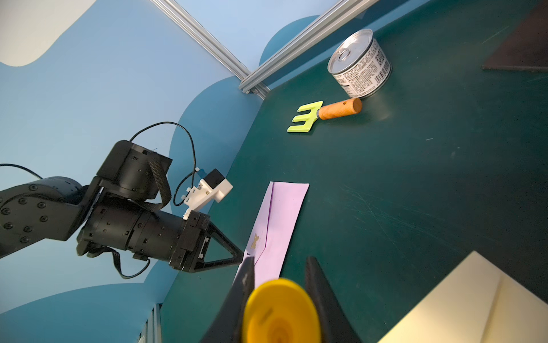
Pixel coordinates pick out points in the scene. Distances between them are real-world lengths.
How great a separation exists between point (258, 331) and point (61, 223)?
0.26m

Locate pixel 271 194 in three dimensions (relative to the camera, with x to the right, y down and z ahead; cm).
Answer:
(-0.5, 6.3, 37.9)

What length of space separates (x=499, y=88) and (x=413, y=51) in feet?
0.45

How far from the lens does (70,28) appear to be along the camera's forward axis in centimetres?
46.2

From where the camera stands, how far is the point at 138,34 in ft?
1.76

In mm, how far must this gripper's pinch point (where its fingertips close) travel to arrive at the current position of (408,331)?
136

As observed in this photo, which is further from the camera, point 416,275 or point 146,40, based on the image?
point 146,40

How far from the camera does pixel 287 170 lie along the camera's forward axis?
38.5cm

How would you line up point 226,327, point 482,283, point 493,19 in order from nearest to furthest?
point 226,327 → point 482,283 → point 493,19

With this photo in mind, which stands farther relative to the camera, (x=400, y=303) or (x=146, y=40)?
(x=146, y=40)

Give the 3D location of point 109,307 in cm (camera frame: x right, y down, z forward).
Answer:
(-43.0, 35.9, 49.8)

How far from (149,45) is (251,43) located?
11.69 inches

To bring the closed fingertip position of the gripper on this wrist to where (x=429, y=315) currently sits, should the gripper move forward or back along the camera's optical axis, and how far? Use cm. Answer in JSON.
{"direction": "forward", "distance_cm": 5.1}

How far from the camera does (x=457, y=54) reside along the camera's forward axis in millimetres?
230

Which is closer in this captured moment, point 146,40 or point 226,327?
point 226,327

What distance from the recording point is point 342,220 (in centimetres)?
24.0

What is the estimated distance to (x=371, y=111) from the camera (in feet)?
0.95

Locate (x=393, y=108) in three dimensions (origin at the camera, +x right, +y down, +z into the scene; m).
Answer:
(0.165, -0.066, 0.264)

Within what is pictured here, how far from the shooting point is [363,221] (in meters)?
0.22

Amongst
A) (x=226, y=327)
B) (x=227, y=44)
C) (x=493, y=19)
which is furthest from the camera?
(x=227, y=44)

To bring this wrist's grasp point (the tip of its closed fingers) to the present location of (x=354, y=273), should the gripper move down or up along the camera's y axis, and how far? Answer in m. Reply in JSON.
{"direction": "down", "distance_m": 0.059}

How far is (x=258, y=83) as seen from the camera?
0.63 metres

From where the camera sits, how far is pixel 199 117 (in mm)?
616

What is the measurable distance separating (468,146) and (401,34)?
23.9 centimetres

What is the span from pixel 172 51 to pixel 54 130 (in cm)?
34.4

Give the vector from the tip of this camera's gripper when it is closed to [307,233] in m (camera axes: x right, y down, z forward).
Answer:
(0.042, 0.046, 0.175)

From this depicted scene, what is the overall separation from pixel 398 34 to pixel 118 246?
0.51 metres
